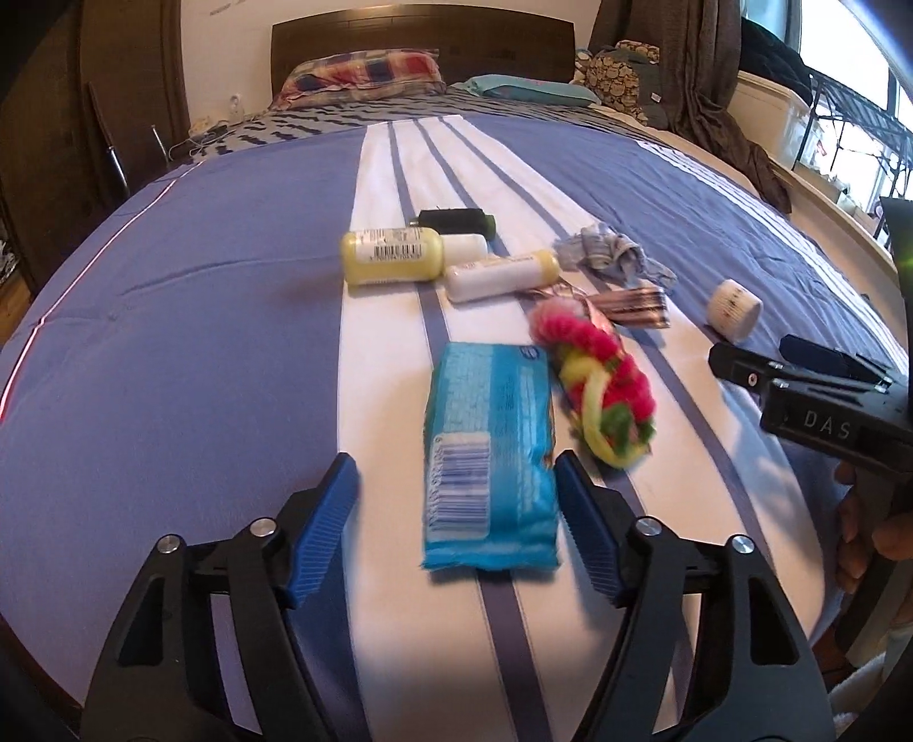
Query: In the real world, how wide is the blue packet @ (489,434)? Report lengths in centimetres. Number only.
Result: 4.0
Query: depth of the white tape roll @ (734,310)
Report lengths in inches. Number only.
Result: 6.0
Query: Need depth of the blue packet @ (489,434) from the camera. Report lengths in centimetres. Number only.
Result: 11.1
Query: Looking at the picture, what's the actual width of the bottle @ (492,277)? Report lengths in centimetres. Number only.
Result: 2.0
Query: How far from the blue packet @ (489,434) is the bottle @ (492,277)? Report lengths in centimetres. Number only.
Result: 9.9
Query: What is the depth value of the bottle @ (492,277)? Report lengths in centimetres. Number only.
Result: 18.1
